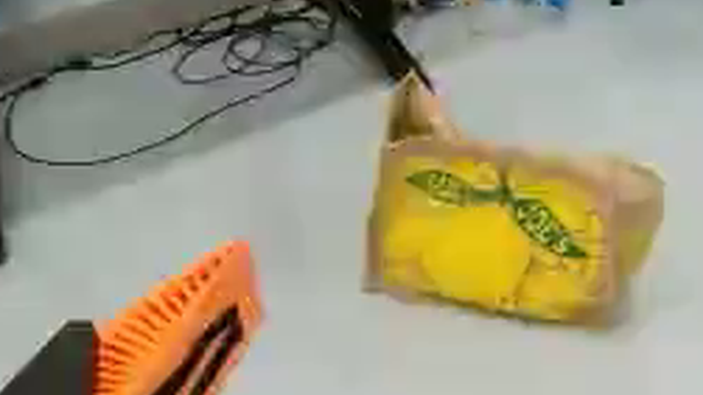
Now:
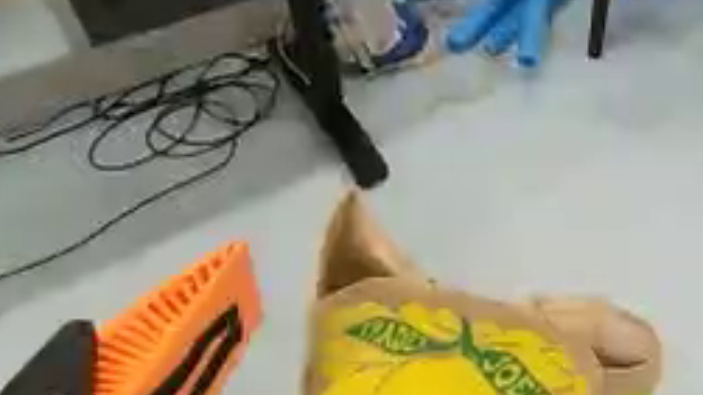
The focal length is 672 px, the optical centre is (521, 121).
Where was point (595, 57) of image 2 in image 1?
[616, 4]
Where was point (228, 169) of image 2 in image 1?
[292, 85]
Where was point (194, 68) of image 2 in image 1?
[262, 5]
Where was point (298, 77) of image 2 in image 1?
[352, 12]
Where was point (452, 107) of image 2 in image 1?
[488, 42]
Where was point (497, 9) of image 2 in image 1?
out of view
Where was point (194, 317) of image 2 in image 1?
on the gripper
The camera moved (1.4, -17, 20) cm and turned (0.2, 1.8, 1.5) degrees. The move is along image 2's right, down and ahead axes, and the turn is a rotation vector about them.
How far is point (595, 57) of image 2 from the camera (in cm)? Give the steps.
Same point in image 1: (616, 4)
Lens distortion: small
With the camera's turn undone = (616, 4) rotated by (-0.2, -1.8, -1.5) degrees = (591, 5)
Shift in y = 5 − 57 = -52 px
Pixels from centre = 5 − 121 = -116 px
Depth = (focal length × move down − pixels from centre × move ahead) / shift = (672 × (-17) − (-116) × 20) / (-52) = (-11424 − (-2320)) / (-52) = -9104 / (-52) = 175.1 cm
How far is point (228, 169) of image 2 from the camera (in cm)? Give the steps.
Same point in image 1: (292, 85)
Lens distortion: small
With the camera's turn undone = (292, 85) rotated by (-0.2, -1.8, -1.5) degrees = (267, 93)
Shift in y = 93 − 169 = -76 px
Pixels from centre = 93 − 121 = -28 px
Depth = (focal length × move down − pixels from centre × move ahead) / shift = (672 × (-17) − (-28) × 20) / (-76) = (-11424 − (-560)) / (-76) = -10864 / (-76) = 142.9 cm
